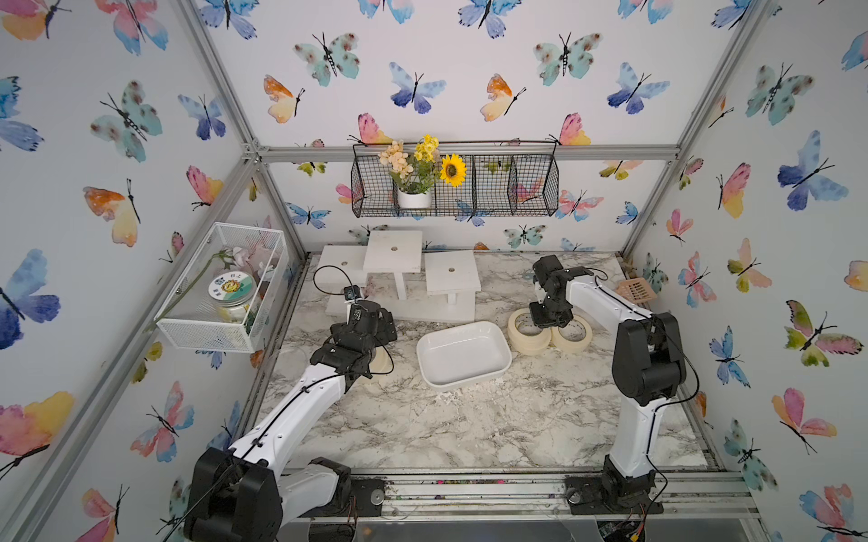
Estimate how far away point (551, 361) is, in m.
0.971
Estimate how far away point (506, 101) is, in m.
0.875
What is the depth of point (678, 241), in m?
0.991
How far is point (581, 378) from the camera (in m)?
0.941
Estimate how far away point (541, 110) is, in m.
0.893
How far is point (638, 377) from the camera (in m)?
0.529
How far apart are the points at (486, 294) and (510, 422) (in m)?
0.416
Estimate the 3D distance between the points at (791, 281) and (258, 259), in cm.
116.0
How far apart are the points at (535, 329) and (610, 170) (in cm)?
53.0
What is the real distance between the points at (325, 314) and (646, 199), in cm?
107.9
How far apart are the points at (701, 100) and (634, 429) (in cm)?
82.3
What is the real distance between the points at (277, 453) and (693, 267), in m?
1.052
